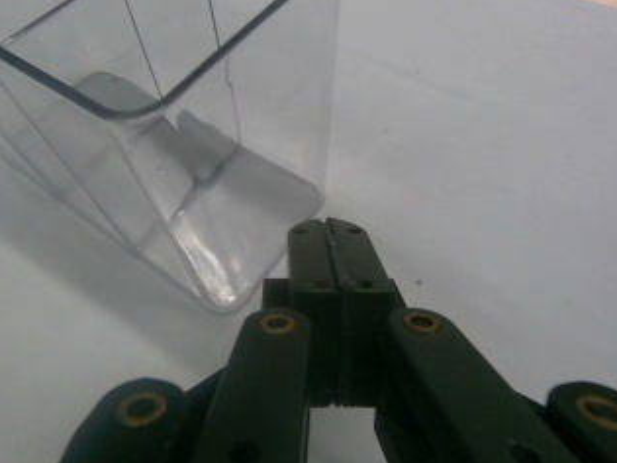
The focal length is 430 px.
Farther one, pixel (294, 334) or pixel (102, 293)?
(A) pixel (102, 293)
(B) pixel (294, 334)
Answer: (A)
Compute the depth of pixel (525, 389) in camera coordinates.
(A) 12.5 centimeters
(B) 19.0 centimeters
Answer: (A)
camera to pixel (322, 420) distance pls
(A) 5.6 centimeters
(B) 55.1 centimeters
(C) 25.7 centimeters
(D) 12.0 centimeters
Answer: (D)
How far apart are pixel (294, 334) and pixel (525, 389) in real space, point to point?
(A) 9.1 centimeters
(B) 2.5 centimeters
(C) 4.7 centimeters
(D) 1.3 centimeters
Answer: (A)
